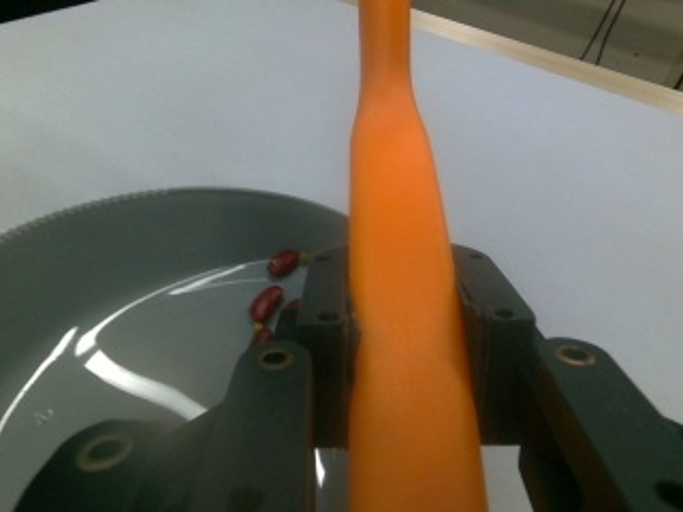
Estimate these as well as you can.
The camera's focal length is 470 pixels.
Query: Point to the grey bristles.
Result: Grey bristles not found.
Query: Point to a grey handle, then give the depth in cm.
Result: No grey handle visible.
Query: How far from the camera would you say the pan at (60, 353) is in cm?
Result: 16.3
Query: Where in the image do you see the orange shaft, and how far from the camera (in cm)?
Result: (404, 321), 8.5 cm
